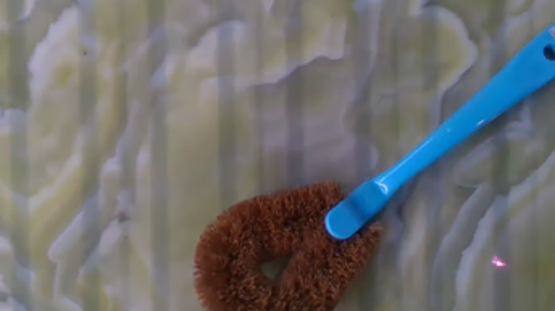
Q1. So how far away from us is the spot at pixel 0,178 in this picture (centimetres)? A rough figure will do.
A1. 43 cm

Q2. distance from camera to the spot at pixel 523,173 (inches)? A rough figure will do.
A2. 17 in

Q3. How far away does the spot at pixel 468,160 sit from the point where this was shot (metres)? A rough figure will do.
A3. 0.43 m

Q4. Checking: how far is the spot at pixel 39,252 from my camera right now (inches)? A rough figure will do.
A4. 17 in

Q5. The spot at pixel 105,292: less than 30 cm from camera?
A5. No

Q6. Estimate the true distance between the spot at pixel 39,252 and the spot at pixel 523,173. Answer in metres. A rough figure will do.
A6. 0.29 m

